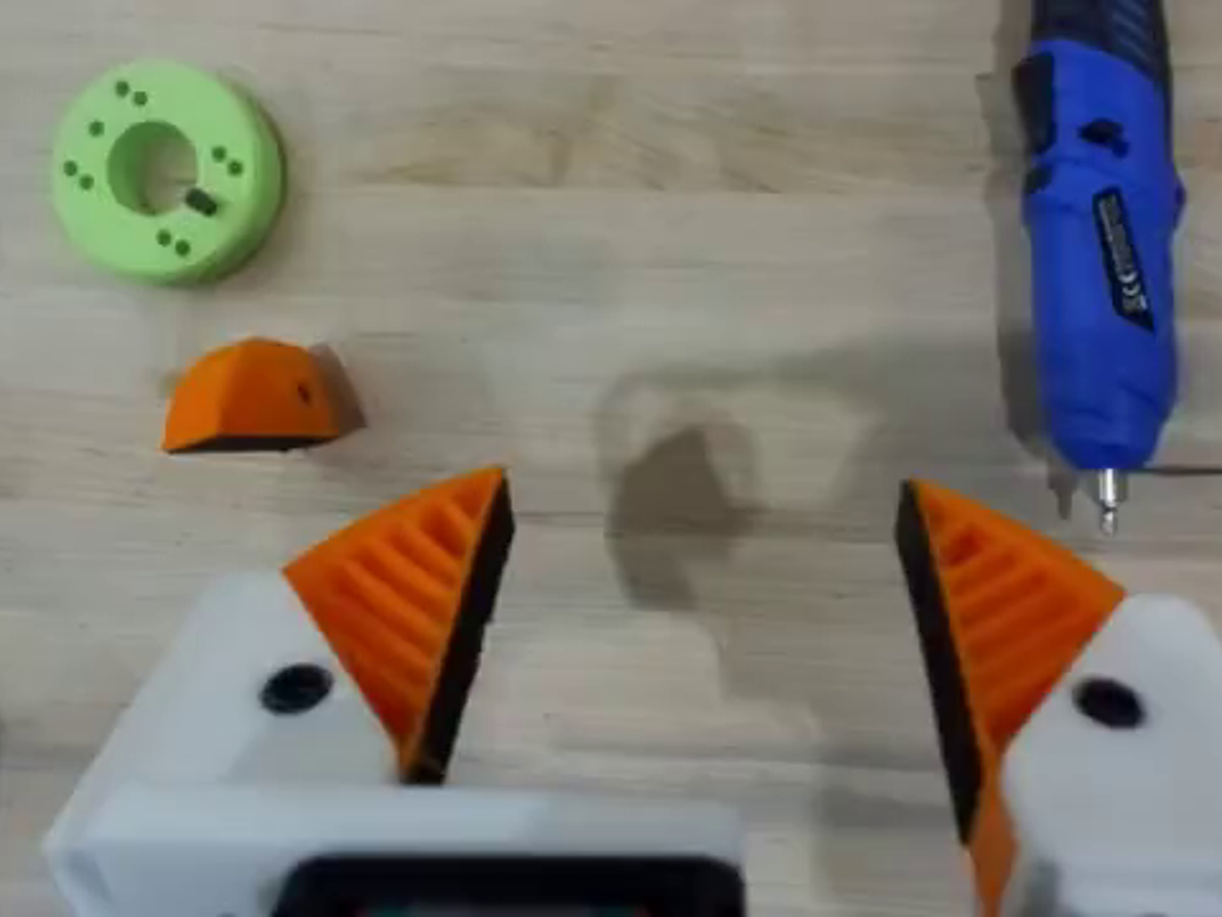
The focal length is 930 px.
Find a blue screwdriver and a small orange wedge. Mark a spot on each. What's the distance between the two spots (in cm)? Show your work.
Blue screwdriver: pixel (1101, 217), depth ≈ 32.3 cm
Small orange wedge: pixel (248, 398), depth ≈ 32.1 cm
Offset across the image ≈ 30.1 cm
Depth offset = 32.3 - 32.1 = 0.2 cm
Straight-line distance = √(offset across the image² + depth offset²) = √(30.1² + 0.2²) = 30.1 cm
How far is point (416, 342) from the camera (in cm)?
38.3
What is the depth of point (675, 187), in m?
0.375
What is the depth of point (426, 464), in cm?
38.3
